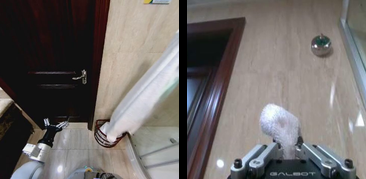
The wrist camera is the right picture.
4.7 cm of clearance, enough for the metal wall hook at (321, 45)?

no

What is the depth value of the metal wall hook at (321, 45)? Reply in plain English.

The camera sees the metal wall hook at (321, 45) at a depth of 72.1 cm.

